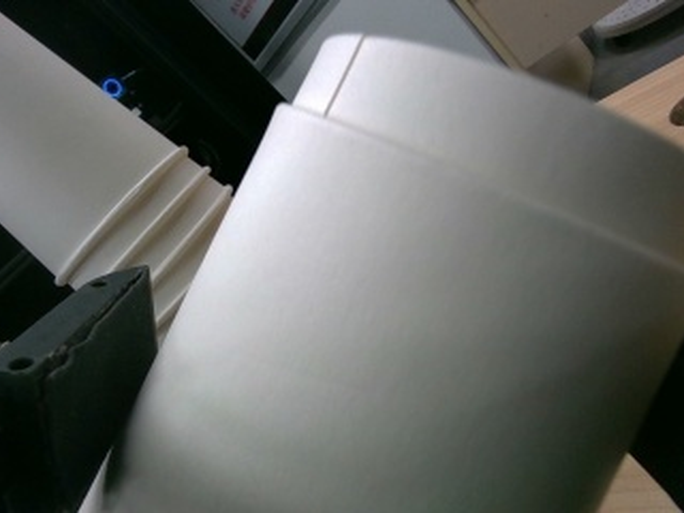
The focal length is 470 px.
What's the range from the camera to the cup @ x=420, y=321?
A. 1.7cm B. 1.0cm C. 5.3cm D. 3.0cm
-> C.
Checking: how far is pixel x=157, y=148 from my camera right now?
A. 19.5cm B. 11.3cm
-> A.
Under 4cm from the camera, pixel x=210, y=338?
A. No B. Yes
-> A.
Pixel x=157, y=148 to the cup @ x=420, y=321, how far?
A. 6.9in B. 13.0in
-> A.
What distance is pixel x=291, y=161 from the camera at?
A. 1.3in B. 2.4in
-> B.
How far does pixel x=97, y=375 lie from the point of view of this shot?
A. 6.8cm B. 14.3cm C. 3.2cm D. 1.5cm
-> A.
